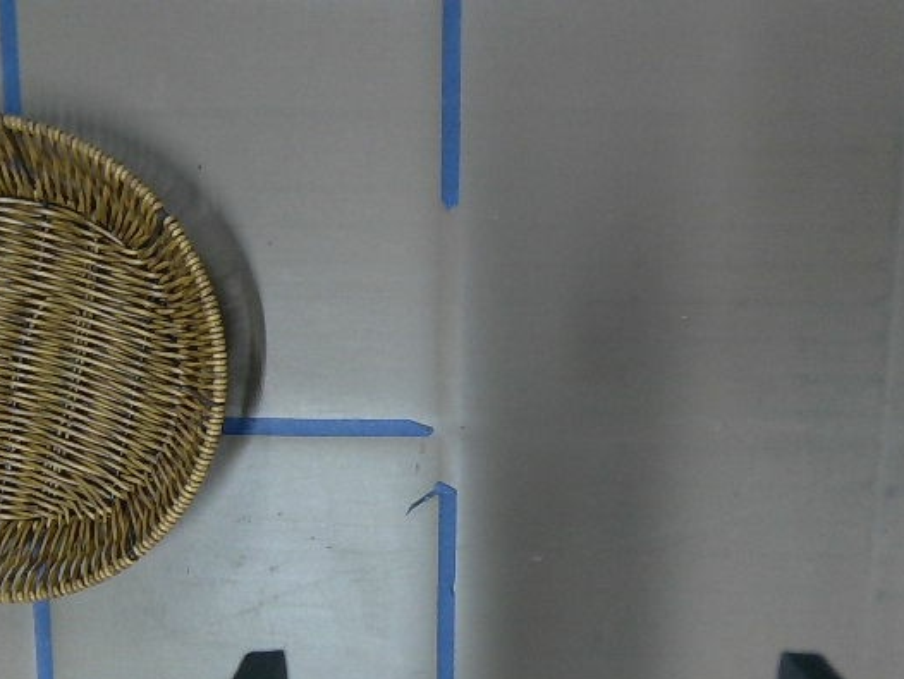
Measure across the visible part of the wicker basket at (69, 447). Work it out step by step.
Actual size ≈ 23.8 cm
Opposite edges: (61, 133), (61, 593)
Size in pixels = 593 - 133 = 460 px
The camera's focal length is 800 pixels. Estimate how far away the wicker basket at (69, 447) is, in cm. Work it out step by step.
Distance = focal length × actual size / size in pixels = 800 × 23.8 / 460 = 41.4 cm
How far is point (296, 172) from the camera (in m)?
0.423
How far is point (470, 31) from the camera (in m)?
0.408
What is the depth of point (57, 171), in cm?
41.2
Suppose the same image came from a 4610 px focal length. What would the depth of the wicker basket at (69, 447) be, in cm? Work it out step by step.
Distance = focal length × actual size / size in pixels = 4610 × 23.8 / 460 = 238.5 cm
